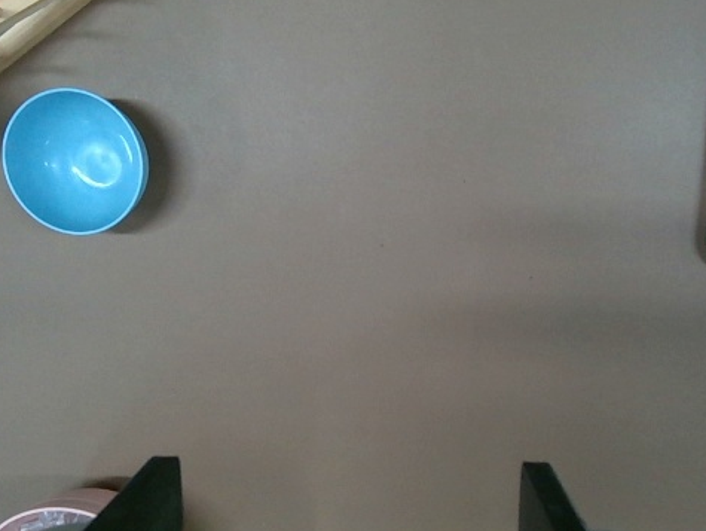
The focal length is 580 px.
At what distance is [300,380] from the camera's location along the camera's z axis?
2.054ft

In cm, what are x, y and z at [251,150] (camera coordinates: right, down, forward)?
(-10.1, -11.5, 58.9)

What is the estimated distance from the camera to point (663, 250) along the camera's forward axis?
22.45 inches

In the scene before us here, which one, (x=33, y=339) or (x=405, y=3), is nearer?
(x=405, y=3)

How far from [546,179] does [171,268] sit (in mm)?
397

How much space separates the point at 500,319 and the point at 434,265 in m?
0.090

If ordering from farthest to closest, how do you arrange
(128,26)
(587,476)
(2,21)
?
(587,476), (128,26), (2,21)

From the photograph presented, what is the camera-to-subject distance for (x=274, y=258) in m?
0.606

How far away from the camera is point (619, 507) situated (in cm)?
62.0

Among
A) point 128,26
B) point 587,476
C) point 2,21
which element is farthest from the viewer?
point 587,476

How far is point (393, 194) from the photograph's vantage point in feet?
1.916

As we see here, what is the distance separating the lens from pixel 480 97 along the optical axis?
1.840 feet

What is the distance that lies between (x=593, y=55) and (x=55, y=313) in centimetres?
61.5

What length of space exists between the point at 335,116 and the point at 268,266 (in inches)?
6.61

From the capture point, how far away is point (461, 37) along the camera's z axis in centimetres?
55.3

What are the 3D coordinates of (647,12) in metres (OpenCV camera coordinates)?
(0.282, -0.242, 0.534)

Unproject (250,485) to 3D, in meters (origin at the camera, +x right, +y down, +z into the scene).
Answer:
(-0.115, 0.248, 0.652)

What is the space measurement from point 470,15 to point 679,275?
13.29 inches

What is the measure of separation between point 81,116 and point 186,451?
368 millimetres

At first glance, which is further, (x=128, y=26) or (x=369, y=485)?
(x=369, y=485)

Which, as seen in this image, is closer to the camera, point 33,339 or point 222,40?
point 222,40

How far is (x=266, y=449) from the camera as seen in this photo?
643 millimetres

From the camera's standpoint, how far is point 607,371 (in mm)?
596
